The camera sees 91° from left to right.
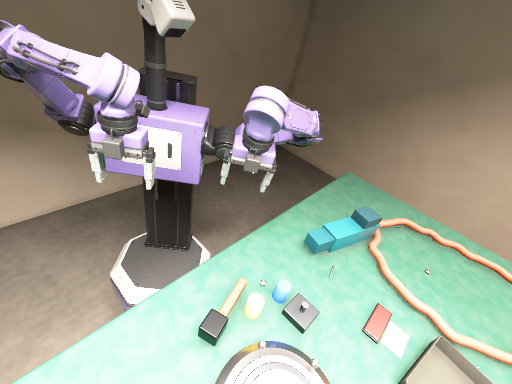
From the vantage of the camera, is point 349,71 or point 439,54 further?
point 349,71

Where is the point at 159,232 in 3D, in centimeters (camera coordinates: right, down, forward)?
(-51.9, 21.8, 135.5)

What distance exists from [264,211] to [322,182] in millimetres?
948

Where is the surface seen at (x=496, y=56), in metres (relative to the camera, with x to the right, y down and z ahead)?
(1.715, -0.966, 1.798)

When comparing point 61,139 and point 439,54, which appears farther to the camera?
point 439,54

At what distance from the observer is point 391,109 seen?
2353 millimetres

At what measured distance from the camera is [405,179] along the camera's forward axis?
97.15 inches

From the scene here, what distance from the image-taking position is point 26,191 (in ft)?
5.20

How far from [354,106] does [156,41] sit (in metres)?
2.31

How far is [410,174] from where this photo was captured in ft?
7.95

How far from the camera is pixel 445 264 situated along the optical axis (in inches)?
41.52

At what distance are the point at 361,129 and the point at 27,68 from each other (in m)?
2.63

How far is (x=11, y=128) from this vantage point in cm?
137.1

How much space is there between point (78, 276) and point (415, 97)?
284.4cm

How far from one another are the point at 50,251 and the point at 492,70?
10.616 ft

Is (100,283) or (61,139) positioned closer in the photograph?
(100,283)

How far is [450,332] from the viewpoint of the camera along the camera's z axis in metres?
0.77

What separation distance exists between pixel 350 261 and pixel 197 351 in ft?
2.04

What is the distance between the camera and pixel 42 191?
5.425 ft

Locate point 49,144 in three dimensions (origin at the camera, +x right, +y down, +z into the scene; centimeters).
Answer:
(-126.1, -29.0, 153.9)

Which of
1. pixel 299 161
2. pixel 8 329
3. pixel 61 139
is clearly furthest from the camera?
pixel 299 161

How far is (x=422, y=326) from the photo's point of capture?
2.624 ft

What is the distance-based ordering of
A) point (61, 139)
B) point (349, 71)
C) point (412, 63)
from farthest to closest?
1. point (349, 71)
2. point (412, 63)
3. point (61, 139)
